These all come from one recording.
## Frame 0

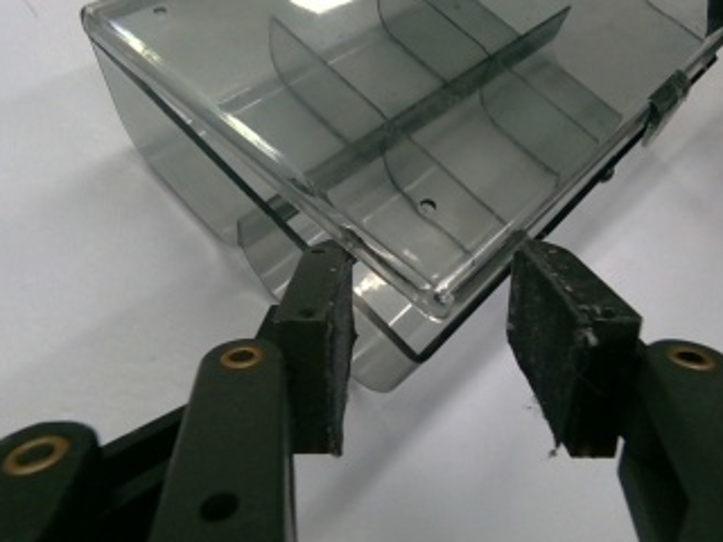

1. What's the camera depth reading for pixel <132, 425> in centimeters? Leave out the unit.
13.1
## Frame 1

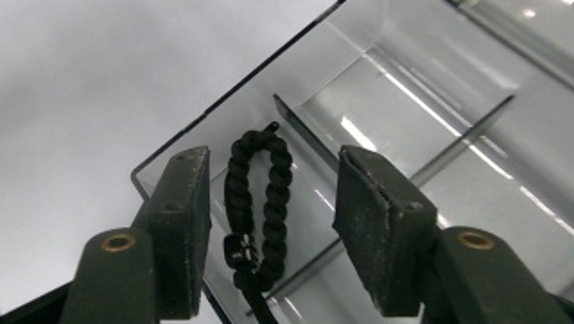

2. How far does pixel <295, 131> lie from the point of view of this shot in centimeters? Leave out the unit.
17.2
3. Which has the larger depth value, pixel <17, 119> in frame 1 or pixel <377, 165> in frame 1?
pixel <17, 119> in frame 1
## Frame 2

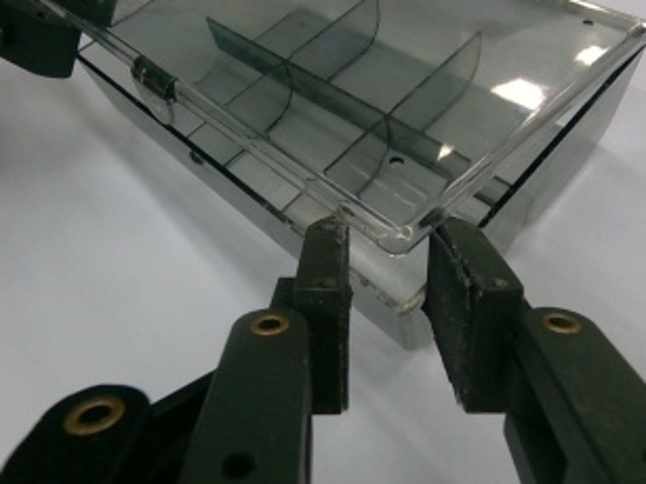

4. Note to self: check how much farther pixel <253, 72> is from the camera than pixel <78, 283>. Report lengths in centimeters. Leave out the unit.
3.5
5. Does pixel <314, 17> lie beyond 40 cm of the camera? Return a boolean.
false
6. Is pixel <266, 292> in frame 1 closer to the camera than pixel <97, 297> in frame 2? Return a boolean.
true
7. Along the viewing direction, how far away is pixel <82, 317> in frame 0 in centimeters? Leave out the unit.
14.2
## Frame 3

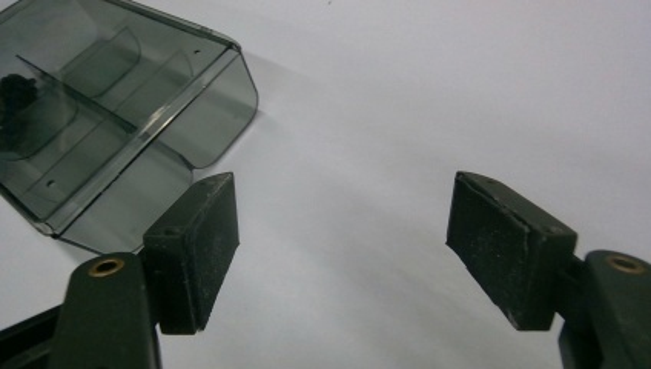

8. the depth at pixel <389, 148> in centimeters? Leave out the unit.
18.7
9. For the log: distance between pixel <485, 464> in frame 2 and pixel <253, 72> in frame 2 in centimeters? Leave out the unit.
19.8
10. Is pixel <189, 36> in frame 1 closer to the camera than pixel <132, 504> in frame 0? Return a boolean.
false
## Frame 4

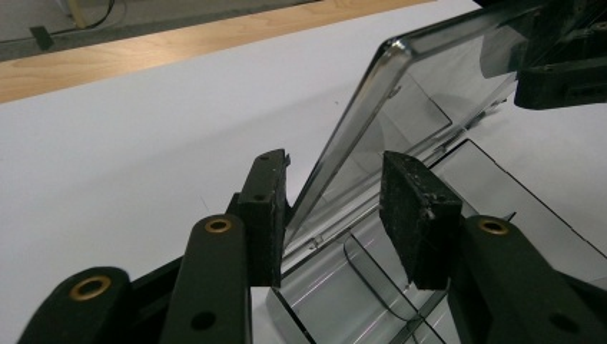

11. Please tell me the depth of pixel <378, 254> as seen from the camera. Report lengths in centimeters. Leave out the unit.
21.0
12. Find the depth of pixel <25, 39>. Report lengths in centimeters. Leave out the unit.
115.7
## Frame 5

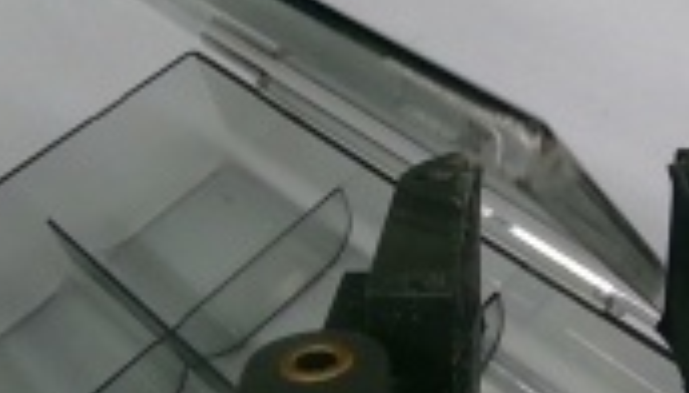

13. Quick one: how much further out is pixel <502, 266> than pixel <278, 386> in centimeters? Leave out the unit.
13.7
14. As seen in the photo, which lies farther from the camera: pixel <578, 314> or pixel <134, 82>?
pixel <134, 82>
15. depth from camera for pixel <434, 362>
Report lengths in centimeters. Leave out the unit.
7.4
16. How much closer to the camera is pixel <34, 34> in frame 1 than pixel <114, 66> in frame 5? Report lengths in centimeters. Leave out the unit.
12.3
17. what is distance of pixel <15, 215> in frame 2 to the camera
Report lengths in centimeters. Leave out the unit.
22.6
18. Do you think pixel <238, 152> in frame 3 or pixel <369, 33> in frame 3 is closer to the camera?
pixel <238, 152> in frame 3
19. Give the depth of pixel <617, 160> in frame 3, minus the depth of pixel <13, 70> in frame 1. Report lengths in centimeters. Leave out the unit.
-6.6
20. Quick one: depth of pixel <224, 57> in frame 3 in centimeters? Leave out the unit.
17.1
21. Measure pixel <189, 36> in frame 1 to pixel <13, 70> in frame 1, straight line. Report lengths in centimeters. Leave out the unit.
12.0
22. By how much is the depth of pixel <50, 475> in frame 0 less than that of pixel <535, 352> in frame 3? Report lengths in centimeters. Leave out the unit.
7.5
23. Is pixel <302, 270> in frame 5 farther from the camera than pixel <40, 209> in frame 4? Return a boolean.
true
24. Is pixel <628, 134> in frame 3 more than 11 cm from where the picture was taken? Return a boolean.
true
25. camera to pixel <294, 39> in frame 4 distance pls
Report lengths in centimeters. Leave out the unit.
33.6
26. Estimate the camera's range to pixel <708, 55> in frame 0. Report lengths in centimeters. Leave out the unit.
16.6
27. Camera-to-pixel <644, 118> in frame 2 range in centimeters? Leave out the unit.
17.6
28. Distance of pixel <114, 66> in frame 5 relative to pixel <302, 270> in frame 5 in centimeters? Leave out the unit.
13.8
